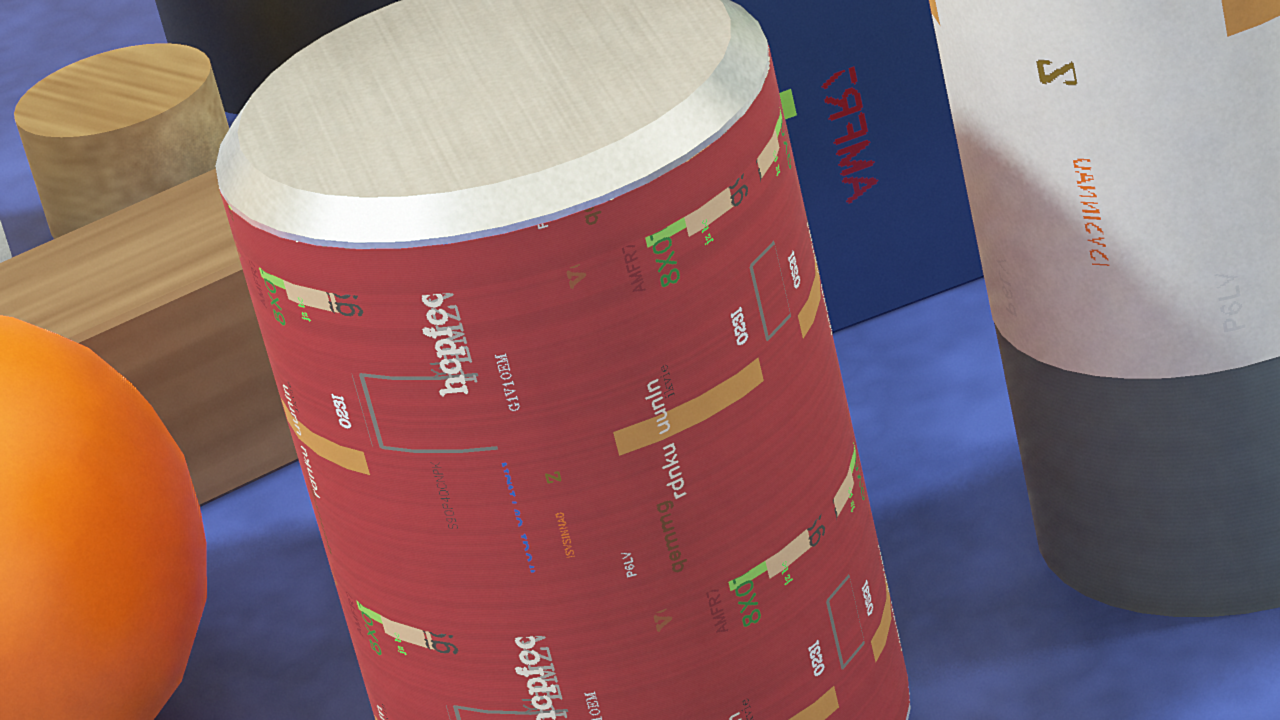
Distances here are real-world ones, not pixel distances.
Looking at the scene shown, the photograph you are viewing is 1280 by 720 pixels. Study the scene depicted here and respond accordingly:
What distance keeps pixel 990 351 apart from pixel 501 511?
0.165m

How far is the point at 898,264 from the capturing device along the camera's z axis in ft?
2.275

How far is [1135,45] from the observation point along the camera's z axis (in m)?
0.554

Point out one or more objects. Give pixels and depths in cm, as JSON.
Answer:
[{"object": "cylinder", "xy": [119, 130], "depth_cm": 77.1}]

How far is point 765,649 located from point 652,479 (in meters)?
0.033

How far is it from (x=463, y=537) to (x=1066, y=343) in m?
0.098

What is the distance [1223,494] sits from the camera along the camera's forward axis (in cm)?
58.6

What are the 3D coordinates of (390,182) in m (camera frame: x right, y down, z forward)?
(-0.031, -0.022, 0.521)

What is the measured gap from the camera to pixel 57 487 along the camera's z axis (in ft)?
1.919

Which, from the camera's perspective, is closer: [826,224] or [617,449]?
[617,449]

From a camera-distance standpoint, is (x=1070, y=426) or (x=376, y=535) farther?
(x=1070, y=426)

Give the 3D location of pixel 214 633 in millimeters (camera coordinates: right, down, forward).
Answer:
(-67, 43, 653)

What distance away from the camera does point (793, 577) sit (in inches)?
21.66

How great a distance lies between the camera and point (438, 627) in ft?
1.794

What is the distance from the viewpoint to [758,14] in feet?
2.186

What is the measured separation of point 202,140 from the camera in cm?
78.1

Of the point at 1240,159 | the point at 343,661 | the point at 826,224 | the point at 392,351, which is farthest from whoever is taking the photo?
the point at 826,224
